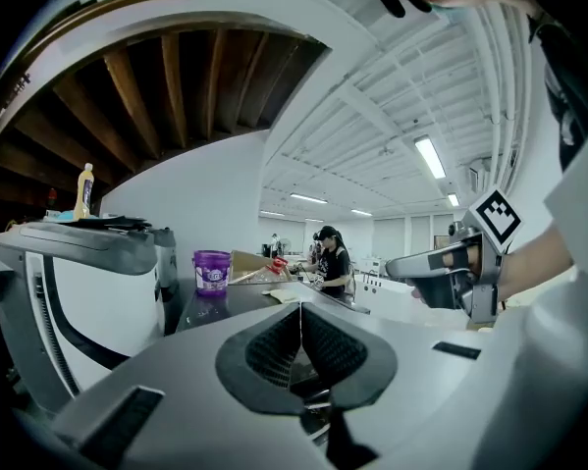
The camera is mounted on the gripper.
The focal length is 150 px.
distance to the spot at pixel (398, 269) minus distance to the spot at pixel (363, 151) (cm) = -198
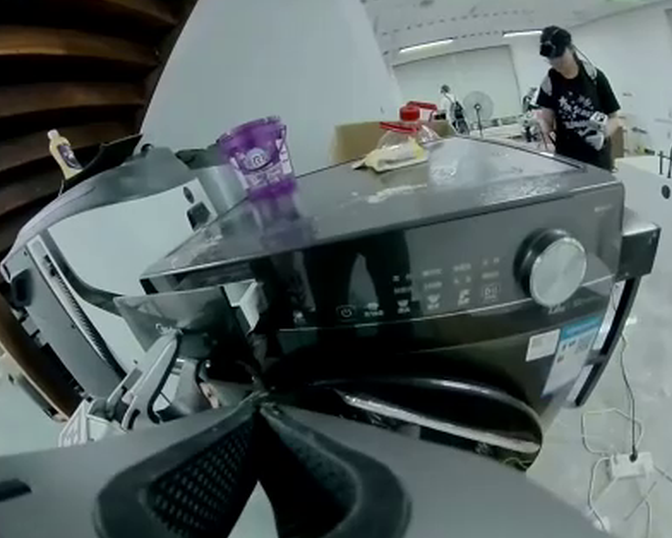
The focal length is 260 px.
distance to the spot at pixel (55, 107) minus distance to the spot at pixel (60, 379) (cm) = -20
